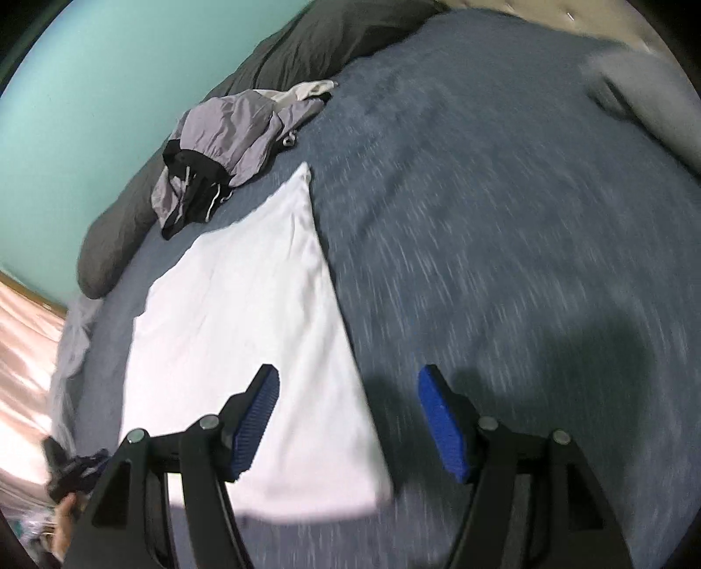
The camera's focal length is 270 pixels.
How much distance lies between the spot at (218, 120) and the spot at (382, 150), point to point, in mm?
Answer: 433
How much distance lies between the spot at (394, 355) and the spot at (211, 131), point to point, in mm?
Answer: 590
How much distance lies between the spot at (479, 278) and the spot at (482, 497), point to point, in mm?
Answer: 140
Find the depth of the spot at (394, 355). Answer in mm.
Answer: 170
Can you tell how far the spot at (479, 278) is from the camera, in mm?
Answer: 160
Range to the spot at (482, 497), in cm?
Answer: 4.5
